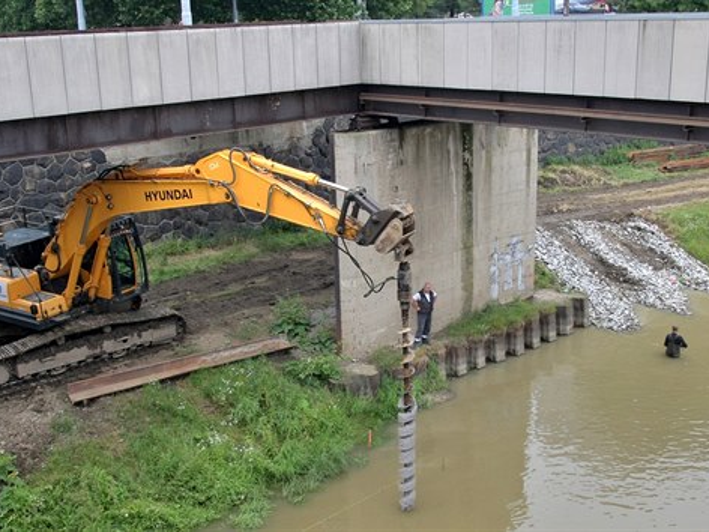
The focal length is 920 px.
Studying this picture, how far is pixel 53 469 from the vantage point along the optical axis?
14.8 metres

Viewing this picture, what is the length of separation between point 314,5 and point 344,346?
19068 millimetres

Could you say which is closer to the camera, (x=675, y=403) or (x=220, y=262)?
(x=675, y=403)

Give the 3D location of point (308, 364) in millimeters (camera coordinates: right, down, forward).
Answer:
(-924, 1991, 18728)

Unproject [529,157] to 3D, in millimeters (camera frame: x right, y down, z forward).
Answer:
(4538, -2825, 23767)

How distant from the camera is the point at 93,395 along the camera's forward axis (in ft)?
54.3

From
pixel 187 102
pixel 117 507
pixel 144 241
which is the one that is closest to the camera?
pixel 117 507

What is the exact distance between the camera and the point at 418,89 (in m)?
19.5

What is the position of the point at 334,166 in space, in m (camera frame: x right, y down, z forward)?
(-0.42, -2.08, 19.25)

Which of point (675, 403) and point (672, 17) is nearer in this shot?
point (672, 17)

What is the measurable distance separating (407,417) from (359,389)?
421cm

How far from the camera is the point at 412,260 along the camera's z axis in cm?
2146

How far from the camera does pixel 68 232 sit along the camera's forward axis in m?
17.1

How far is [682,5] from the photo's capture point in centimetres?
3595

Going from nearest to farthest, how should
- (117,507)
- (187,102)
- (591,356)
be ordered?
1. (117,507)
2. (187,102)
3. (591,356)

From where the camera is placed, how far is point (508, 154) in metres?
23.3

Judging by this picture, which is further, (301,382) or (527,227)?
(527,227)

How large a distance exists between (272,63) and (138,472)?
8.17 m

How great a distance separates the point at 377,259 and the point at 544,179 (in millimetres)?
16787

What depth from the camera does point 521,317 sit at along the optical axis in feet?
74.4

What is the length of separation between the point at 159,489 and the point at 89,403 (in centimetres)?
244

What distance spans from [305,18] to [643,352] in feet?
66.3

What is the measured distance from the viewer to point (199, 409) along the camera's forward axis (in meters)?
17.0
